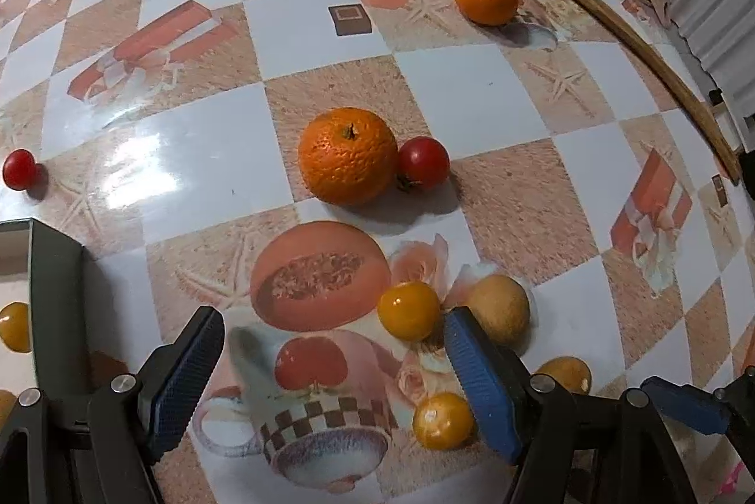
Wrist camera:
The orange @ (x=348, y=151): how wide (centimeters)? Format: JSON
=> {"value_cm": 3.4}
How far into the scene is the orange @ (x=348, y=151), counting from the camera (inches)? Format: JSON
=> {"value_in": 4.5}
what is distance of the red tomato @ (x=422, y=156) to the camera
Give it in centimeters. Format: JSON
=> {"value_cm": 12.7}
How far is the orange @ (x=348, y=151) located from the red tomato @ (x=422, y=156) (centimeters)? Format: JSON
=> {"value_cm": 3.0}
